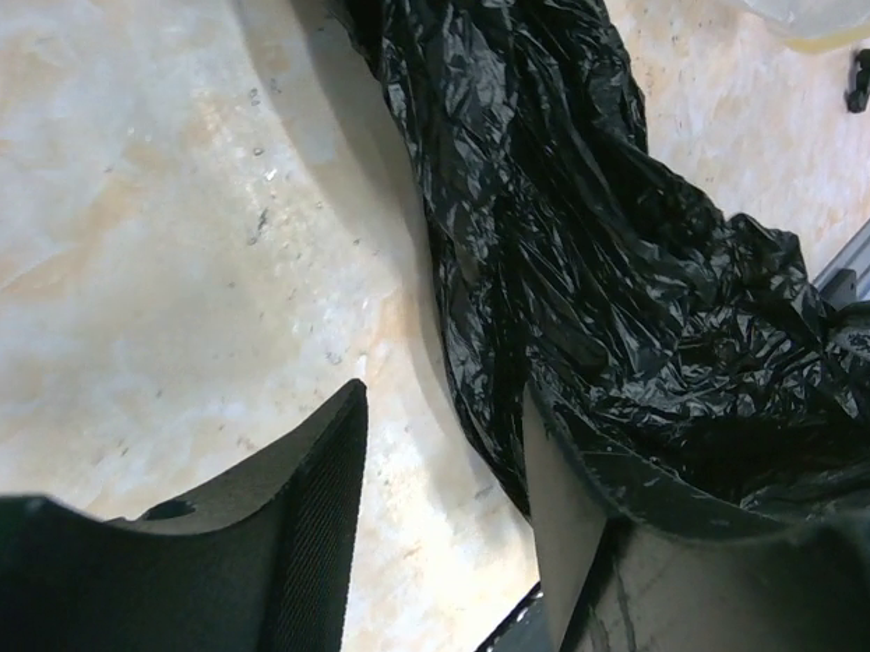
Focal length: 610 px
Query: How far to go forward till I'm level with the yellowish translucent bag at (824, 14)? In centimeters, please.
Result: Estimated 16.7cm.
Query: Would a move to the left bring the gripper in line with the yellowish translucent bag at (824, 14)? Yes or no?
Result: no
